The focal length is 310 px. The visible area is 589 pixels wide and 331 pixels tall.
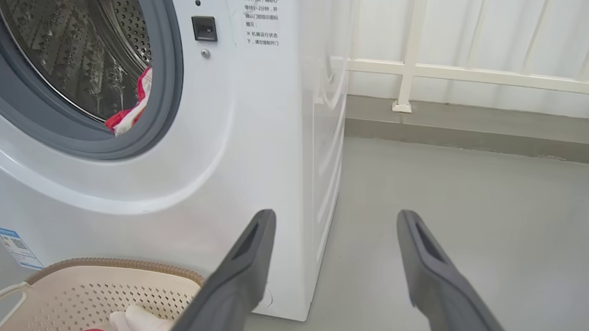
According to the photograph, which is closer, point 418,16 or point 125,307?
point 125,307

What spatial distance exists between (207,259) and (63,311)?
0.259 m

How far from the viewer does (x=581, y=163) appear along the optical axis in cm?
95.1

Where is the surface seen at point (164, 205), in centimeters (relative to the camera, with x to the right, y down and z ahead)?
(-17.4, 5.4, 42.6)

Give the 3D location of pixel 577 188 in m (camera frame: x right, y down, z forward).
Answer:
(0.858, 0.064, 0.831)

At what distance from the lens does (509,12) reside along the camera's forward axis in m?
1.022

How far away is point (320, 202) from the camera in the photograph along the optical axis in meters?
0.490

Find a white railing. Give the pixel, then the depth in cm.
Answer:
[520, 78], 102.2 cm

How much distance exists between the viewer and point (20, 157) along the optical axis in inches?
18.67

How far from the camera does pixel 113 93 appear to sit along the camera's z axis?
704 mm

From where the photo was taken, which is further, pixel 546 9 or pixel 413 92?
pixel 413 92

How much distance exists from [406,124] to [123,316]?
3.246ft

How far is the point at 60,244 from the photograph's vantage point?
541 mm

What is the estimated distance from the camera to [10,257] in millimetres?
695

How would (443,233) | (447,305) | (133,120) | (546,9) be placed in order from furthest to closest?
(546,9), (443,233), (133,120), (447,305)

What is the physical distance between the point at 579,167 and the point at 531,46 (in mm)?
442

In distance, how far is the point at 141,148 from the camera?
1.343ft

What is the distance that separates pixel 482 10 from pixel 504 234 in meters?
0.769
